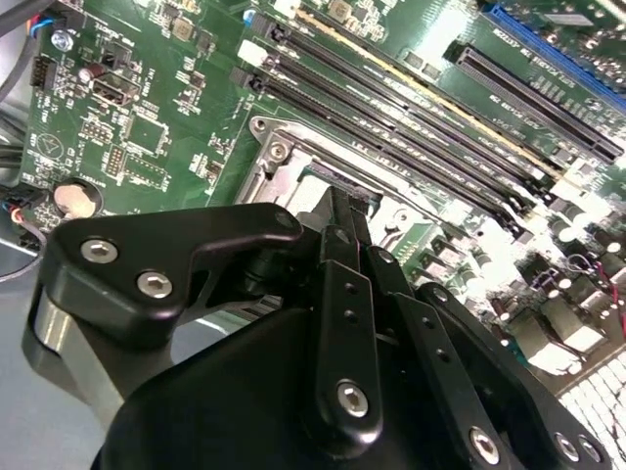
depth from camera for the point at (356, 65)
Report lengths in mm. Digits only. 160
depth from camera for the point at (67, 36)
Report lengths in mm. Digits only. 159
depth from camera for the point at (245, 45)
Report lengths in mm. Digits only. 143
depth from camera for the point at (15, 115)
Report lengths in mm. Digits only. 192
